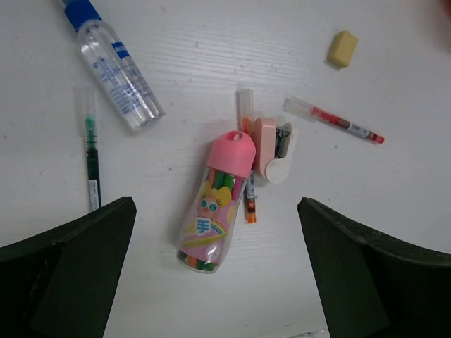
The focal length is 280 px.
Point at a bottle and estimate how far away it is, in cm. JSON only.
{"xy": [106, 55], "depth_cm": 21.5}
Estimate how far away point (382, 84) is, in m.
0.334
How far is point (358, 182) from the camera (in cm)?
34.1
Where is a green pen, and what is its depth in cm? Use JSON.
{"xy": [85, 94], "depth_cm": 23.5}
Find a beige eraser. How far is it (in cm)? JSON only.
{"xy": [340, 53], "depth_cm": 29.8}
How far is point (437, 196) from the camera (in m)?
0.391
